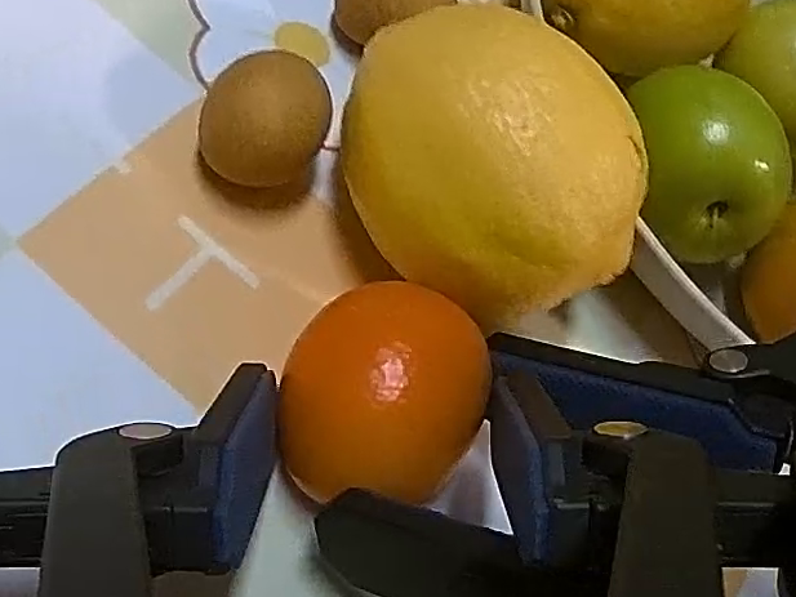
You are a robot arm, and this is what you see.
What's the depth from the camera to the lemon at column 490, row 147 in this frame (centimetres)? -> Approximately 17 cm.
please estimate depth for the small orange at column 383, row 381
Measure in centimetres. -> 15 cm from the camera.
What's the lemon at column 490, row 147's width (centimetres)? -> Close to 5 cm.
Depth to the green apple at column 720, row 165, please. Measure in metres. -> 0.20 m.
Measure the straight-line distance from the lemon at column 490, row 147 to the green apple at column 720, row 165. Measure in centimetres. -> Somewhere around 7 cm.
